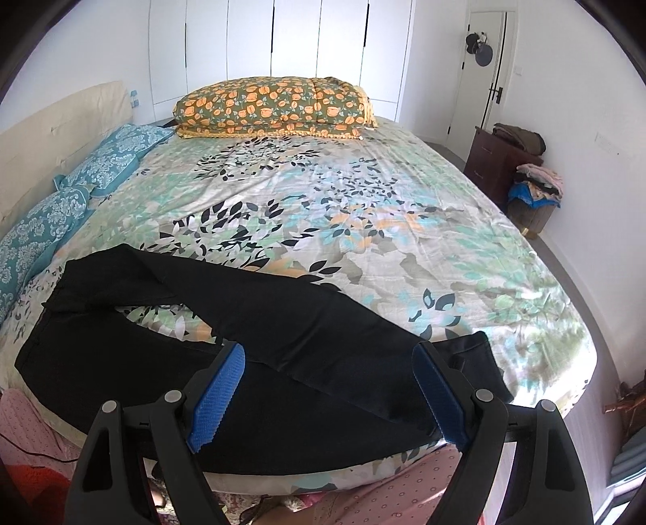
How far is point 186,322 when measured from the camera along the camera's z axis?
343mm

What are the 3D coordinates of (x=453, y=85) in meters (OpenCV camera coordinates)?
(1.545, -2.348, 2.040)

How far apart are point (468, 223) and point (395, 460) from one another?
58.4cm

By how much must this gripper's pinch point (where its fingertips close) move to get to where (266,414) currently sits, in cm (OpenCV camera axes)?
(-7.1, 12.3, 12.2)

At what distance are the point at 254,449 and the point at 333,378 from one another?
0.130 metres

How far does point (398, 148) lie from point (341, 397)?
1008mm

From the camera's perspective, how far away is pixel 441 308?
15.17 inches

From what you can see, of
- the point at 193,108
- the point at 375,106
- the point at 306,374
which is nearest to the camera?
the point at 306,374

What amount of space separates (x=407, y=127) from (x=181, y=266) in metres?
3.055

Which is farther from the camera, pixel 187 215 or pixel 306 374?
pixel 187 215

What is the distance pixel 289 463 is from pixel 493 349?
34.3 centimetres

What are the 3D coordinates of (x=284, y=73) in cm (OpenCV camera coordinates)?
(-36.3, -178.2, 159.9)

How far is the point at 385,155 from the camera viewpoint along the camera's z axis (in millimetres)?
851

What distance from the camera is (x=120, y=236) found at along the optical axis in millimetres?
495

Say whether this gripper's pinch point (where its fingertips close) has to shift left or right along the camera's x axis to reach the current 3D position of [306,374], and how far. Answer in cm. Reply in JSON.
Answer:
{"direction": "left", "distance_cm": 2.5}

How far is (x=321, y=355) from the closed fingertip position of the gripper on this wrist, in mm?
190

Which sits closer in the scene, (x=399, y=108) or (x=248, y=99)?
(x=248, y=99)

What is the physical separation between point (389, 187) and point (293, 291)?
0.470m

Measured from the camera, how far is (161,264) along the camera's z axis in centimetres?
38.1

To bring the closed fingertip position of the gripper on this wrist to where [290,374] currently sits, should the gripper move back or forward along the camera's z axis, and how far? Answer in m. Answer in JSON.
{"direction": "forward", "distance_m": 0.161}

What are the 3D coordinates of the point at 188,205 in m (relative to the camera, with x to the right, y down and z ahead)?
(-0.378, -0.198, 0.585)

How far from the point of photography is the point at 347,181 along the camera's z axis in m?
0.680

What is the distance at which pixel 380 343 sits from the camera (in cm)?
32.6

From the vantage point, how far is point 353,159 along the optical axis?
0.801 m

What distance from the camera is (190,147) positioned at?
0.947m

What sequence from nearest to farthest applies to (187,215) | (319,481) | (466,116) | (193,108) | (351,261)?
1. (319,481)
2. (351,261)
3. (187,215)
4. (193,108)
5. (466,116)

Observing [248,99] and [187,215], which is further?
[248,99]
